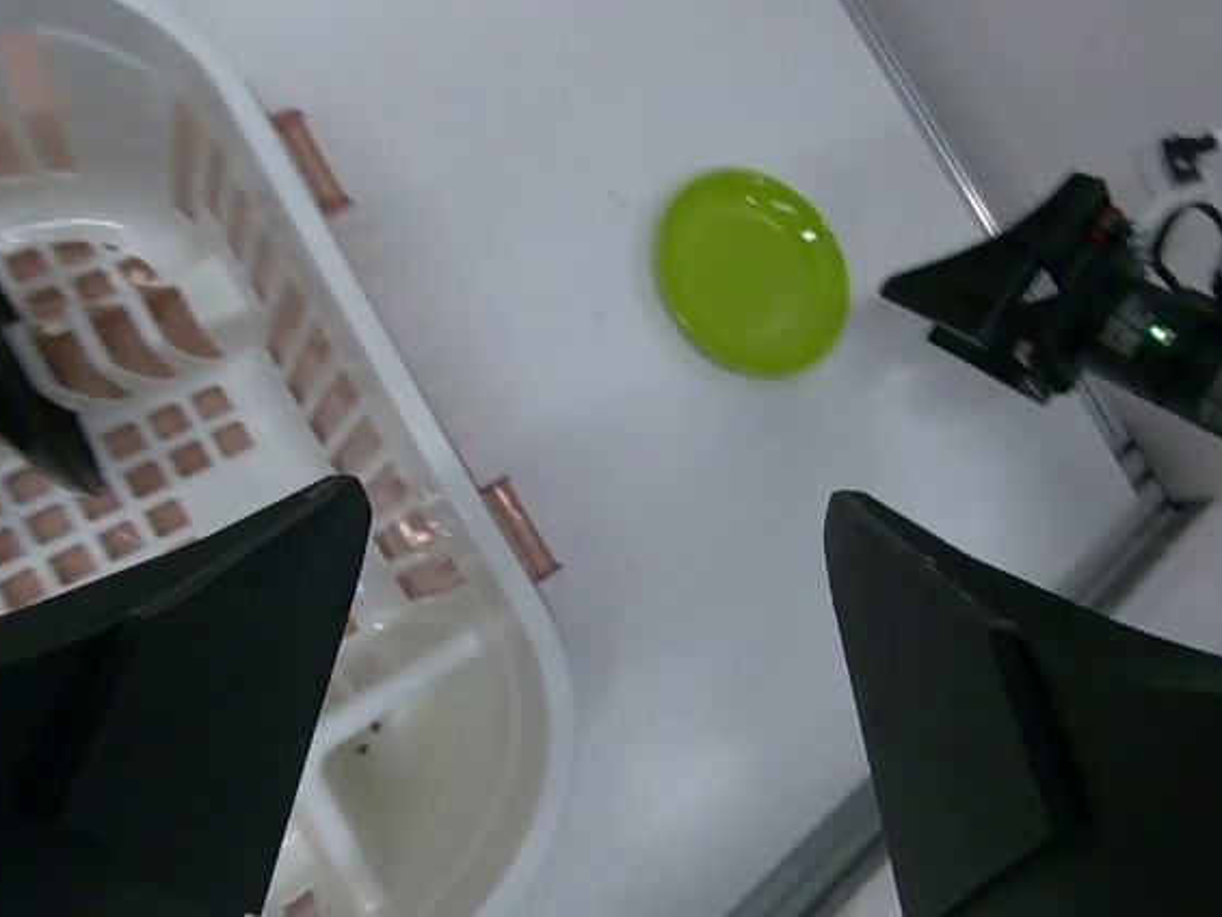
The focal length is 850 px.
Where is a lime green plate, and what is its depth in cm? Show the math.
Location: (747, 258)
Edges: (690, 181), (811, 362)
Size in the image = sqrt((811 - 690)**2 + (362 - 181)**2) = 218 px
Real size ~ 15.1 cm
Distance from the camera = focal length * real size / size in the image = 850 * 15.1 / 218 = 58.9 cm
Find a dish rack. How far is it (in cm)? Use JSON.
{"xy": [113, 169], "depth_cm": 40.9}
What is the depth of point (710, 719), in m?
0.51
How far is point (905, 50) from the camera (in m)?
0.76
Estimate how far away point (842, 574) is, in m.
0.14
